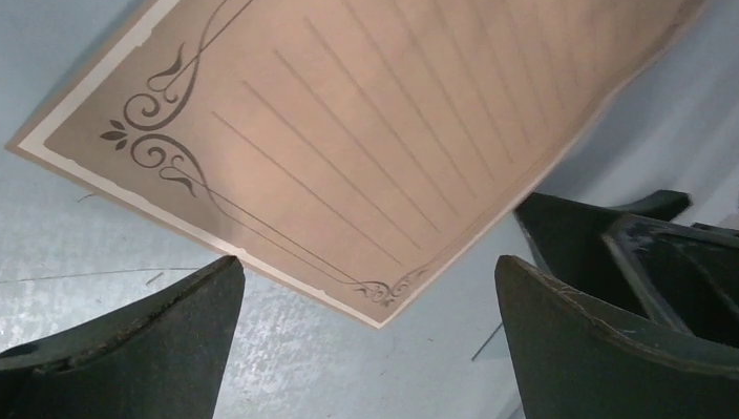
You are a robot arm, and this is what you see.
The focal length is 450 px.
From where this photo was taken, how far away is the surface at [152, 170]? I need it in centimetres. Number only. 12.7
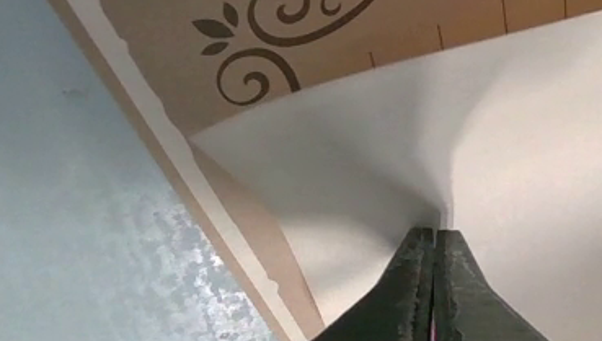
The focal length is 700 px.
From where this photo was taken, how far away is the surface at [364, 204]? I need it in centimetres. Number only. 13.9
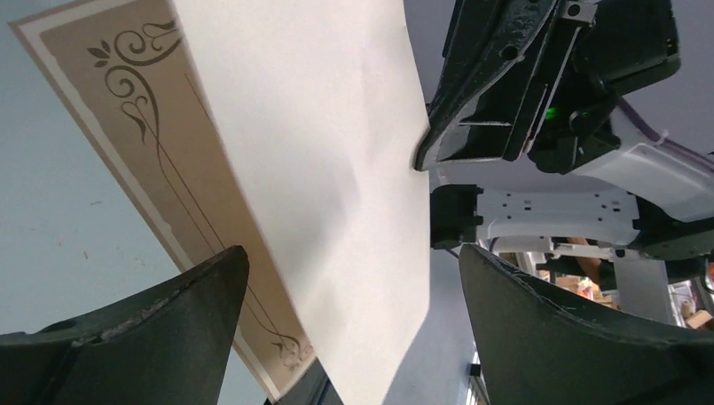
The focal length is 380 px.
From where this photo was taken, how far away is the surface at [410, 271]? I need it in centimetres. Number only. 20.1
